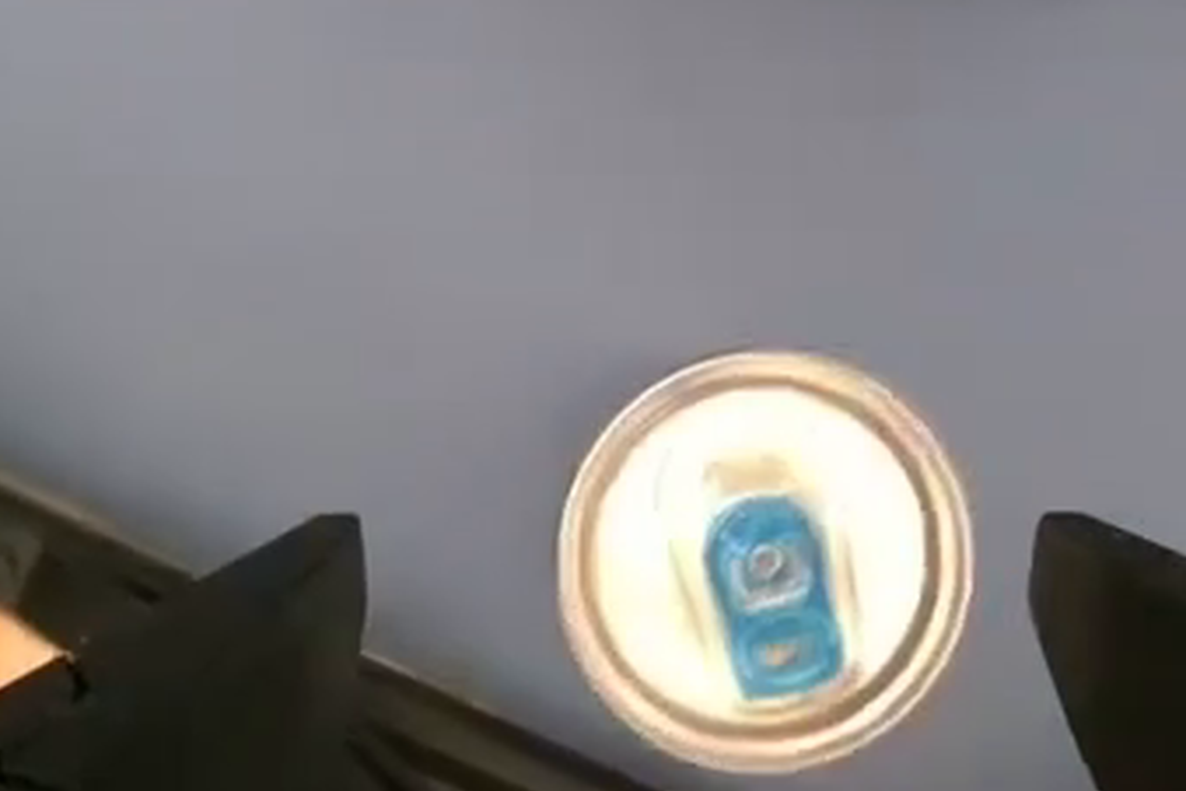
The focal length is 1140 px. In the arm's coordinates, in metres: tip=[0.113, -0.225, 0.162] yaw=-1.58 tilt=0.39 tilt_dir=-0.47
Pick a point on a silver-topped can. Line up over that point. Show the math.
Silver-topped can: at (767, 561)
Spot straight below the gripper: (515, 448)
Error right in the picture ≈ 0.060 m
Error up in the picture ≈ -0.028 m
Picture right, in the arm's axes = (cos(yaw), sin(yaw)) = (cos(-1.58), sin(-1.58)) = (-0.009, -1.000)
Picture up, in the arm's axes = (-sin(yaw), cos(yaw)) = (1.000, -0.009)
Move = error right * picture right + error up * picture up = 0.060 * (-0.009, -1.000) + (-0.028) * (1.000, -0.009) = (-0.029, -0.060) m
New position = tip + move = (0.113, -0.225) + (-0.029, -0.060) = (0.084, -0.285) m
Distance to move = sqrt((-0.029)^2 + (-0.060)^2) = 0.067 m
Lined up already (within 0.02 m)? 0.067 >= 0.02, so no
